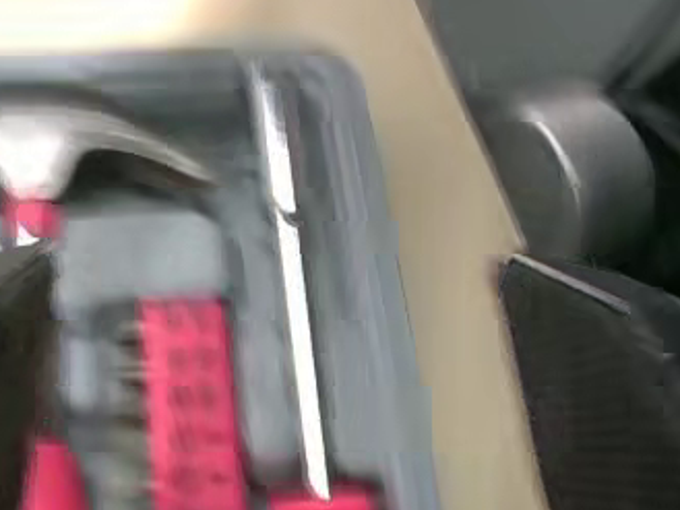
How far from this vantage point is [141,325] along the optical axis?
16.0 centimetres

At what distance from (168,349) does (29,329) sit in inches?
3.02

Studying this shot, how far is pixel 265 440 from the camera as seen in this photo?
154 millimetres

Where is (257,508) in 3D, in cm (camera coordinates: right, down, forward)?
(-1.5, 4.7, 14.8)

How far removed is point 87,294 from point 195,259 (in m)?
0.023

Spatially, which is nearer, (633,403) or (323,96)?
(633,403)

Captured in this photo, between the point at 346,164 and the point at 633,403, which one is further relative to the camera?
the point at 346,164

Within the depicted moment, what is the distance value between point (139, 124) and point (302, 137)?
3.8 cm

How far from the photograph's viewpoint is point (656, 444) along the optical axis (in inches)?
2.66

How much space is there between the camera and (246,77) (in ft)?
0.636

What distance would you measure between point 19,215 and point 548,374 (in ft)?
0.401

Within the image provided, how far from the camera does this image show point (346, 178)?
0.184 meters

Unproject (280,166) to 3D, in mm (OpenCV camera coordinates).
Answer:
(-14, -20, 184)

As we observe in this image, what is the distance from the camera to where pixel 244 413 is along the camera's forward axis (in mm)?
156

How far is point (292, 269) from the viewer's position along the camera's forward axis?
0.170m

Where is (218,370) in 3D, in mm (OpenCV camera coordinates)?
(-24, 22, 156)

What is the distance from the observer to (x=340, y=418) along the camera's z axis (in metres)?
0.155

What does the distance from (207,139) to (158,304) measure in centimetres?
4.5

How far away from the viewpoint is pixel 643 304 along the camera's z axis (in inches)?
3.01

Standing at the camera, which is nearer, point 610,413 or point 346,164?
point 610,413
